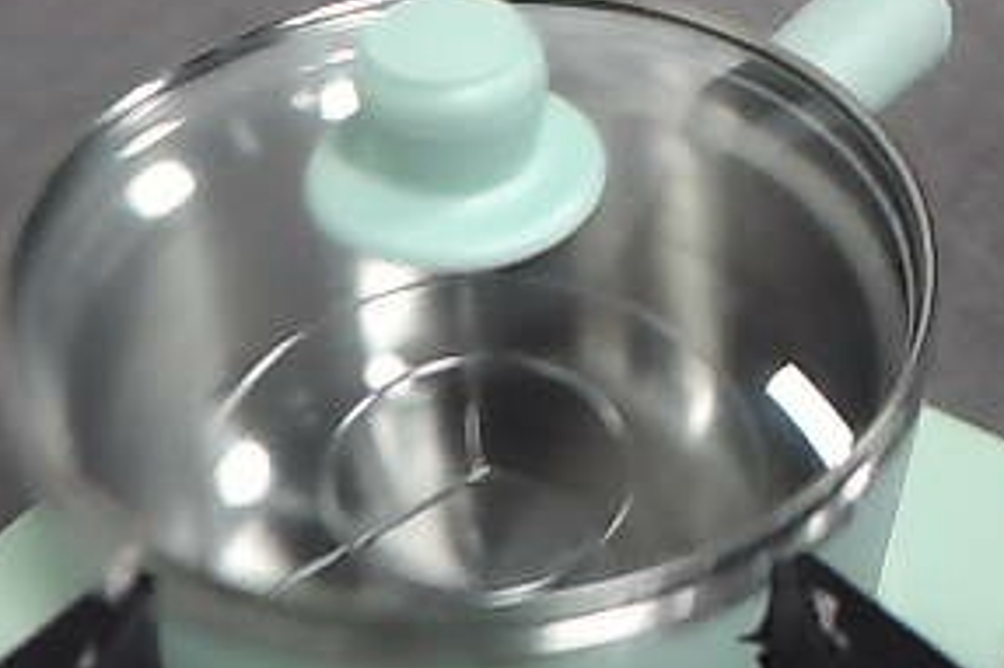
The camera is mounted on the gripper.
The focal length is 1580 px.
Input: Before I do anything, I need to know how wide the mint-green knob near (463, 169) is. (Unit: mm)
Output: 42
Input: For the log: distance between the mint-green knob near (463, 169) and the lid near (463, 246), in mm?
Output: 12
